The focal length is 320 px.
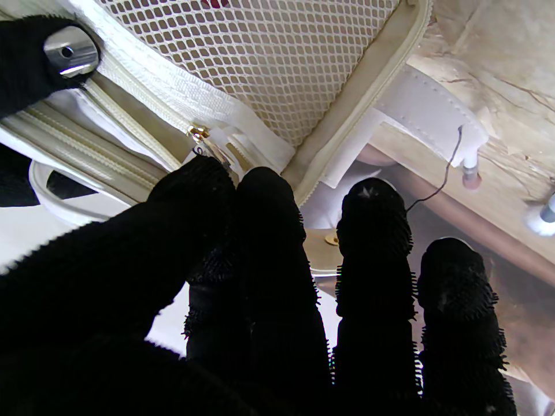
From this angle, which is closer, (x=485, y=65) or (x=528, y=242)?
(x=485, y=65)

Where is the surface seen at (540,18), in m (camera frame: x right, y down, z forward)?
(0.088, -0.064, 0.100)

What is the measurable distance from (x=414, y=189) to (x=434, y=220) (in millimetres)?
55

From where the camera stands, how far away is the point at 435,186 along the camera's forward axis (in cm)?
45.4

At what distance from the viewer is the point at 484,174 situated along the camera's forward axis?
27.7 centimetres

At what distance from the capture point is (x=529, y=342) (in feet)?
1.406

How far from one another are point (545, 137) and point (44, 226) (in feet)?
1.987

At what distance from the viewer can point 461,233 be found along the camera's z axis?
1.487 ft

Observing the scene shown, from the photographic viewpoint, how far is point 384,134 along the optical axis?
14.88 inches

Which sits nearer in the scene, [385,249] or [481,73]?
[385,249]

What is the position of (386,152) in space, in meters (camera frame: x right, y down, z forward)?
(0.160, -0.080, 0.453)

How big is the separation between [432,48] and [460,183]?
0.253 m

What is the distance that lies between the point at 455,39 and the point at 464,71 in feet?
0.075

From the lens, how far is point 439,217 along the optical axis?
457 mm

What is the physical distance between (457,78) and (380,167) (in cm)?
32.0

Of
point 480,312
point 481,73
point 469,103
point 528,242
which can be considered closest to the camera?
point 480,312

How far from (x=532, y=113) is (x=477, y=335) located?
0.390 feet

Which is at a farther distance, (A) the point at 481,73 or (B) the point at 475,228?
(B) the point at 475,228

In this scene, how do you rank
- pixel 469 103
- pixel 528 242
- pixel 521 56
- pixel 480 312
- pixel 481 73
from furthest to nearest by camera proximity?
pixel 528 242 → pixel 469 103 → pixel 481 73 → pixel 521 56 → pixel 480 312

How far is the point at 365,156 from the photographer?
0.476 m

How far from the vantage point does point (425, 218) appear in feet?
1.505

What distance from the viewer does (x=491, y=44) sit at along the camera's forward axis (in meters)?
0.124

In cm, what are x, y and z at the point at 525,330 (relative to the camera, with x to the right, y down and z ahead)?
(36.9, 18.2, 43.0)
